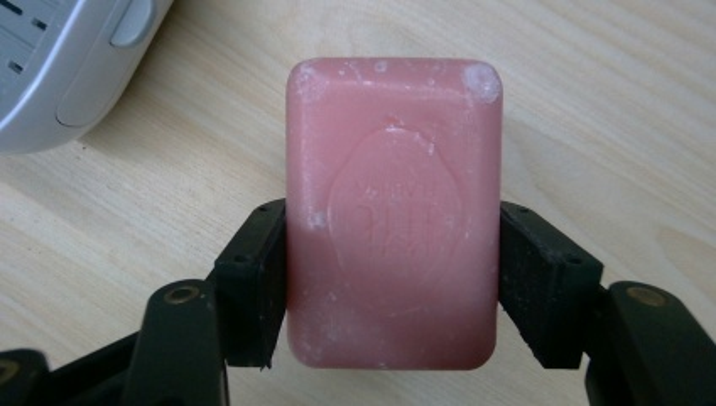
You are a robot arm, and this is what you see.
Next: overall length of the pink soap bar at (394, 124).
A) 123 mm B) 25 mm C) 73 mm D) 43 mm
C)

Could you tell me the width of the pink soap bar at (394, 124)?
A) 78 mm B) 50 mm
B)

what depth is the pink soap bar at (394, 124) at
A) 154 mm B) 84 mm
B)

